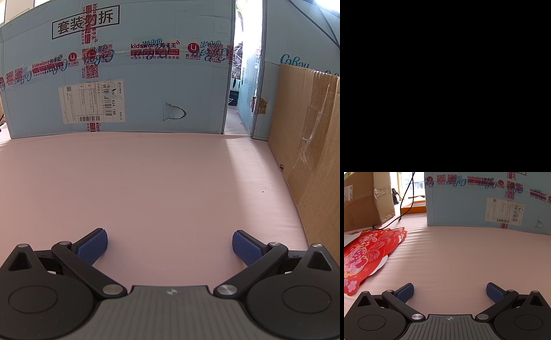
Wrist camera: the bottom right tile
Q1. Next: the large light-blue carton at <488, 192> or the pink table cover at <465, 258>, which is closer to the camera?
A1. pink table cover

Q2. Next: the surface at <497, 249> or the surface at <431, 228>, which is closer to the camera?
A2. surface at <497, 249>

Q3. Next: the surface at <511, 178> or the surface at <393, 321>, which is closer to the camera?
A3. surface at <393, 321>

Q4. Next: the surface at <361, 264> or the surface at <515, 218>, which is closer to the camera?
A4. surface at <361, 264>

Q5. What distance is the surface at <508, 202> from the camera at, in inches? Leave out the unit.
A5. 10.4

